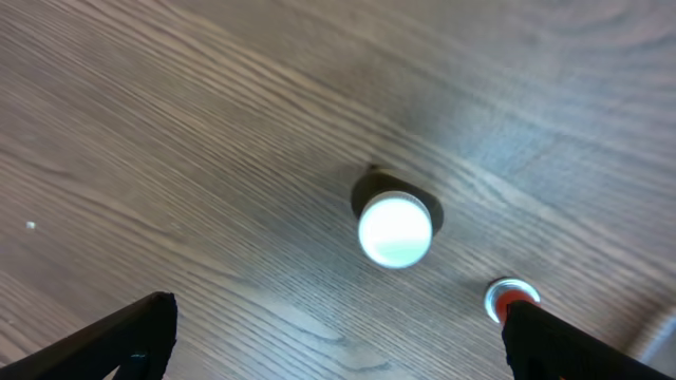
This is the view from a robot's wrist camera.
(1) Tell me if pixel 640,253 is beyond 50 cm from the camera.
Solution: No
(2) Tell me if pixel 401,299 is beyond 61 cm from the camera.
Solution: No
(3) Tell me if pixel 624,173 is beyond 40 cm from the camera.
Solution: No
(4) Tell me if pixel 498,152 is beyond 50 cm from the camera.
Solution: No
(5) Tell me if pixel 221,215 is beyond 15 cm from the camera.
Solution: Yes
